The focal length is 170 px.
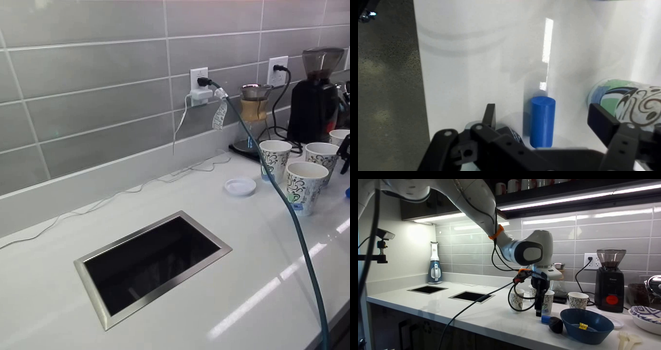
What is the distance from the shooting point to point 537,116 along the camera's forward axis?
8.86 inches

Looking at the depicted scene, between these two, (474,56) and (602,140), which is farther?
(474,56)

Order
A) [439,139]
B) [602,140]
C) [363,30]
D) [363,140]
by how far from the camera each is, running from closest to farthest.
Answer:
[439,139] → [602,140] → [363,30] → [363,140]

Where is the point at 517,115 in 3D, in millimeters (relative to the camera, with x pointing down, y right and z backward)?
(39, 8, -240)

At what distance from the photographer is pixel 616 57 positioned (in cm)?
23.5

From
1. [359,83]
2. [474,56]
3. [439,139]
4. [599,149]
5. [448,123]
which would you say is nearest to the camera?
[439,139]

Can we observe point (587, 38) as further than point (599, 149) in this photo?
No

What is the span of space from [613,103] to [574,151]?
0.457ft

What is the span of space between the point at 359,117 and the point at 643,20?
55.29 inches

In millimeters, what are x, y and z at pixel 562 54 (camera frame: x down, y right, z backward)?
(-42, 65, -221)

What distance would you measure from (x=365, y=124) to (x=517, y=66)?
4.196 ft

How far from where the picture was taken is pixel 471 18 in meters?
0.19

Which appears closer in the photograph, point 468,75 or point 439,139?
point 439,139

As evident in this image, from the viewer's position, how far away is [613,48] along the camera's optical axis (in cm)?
23.0

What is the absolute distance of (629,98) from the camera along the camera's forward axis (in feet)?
0.61

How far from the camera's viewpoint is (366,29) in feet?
2.99

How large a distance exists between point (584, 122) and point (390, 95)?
1.15 m

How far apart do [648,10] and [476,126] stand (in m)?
0.25

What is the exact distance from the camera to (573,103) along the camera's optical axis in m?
0.25

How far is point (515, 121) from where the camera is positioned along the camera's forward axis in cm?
24.3

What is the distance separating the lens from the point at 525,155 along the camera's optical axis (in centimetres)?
8.2

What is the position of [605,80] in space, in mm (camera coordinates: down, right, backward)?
(-8, 131, -241)

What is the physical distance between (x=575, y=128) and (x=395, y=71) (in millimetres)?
1075
